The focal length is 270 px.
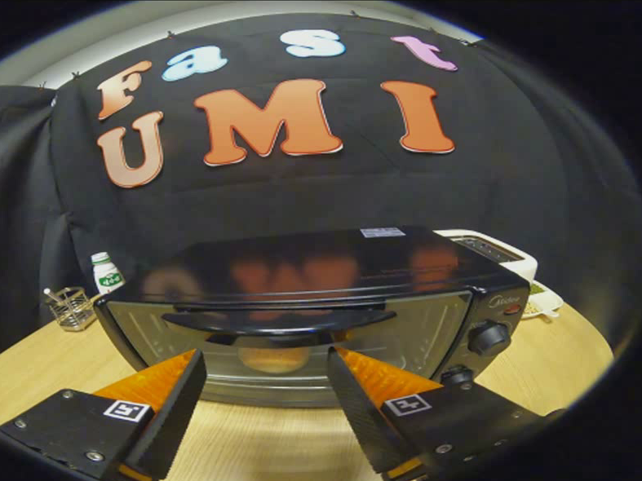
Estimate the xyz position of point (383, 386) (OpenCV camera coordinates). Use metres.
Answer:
(0.031, 0.071, 0.097)

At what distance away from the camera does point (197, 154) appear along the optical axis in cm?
63.7

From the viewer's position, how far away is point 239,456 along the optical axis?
172 mm

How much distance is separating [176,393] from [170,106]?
0.811m

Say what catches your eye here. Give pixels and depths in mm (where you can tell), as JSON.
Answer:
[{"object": "light wooden tabletop", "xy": [256, 446], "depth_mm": 189}, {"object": "black glass-fronted toaster oven", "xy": [305, 315]}]

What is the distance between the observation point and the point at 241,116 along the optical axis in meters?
0.607

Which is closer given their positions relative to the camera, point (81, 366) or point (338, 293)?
point (338, 293)

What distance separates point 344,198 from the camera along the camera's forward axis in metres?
0.682

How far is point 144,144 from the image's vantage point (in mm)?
618

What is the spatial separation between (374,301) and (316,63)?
707 mm

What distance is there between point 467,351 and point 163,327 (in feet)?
0.852

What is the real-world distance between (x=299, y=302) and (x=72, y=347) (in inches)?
21.48

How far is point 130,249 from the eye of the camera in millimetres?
735

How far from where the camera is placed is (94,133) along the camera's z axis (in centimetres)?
58.7

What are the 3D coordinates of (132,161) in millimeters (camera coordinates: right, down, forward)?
(-554, -300, 634)

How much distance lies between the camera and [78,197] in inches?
25.55

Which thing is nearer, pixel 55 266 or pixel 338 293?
pixel 338 293

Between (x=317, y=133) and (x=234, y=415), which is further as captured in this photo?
(x=317, y=133)
